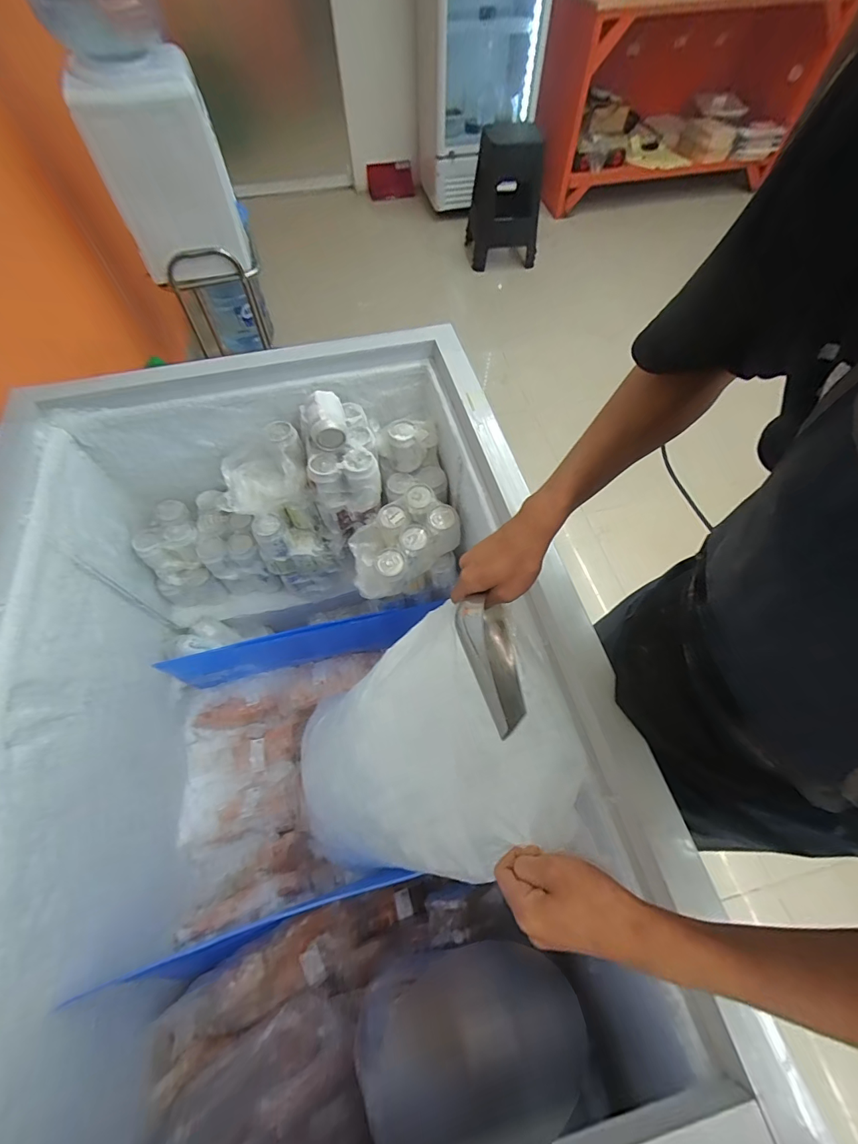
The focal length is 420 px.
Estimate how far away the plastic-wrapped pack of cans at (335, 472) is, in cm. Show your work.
Edges: (320, 390), (346, 537)
Physical size ≈ 30.0 cm
Size in the image = √((346 - 320)² + (537 - 390)²) = 149 px
Distance from the camera = focal length · physical size / size in the image = 420 · 30.0 / 149 = 84.6 cm
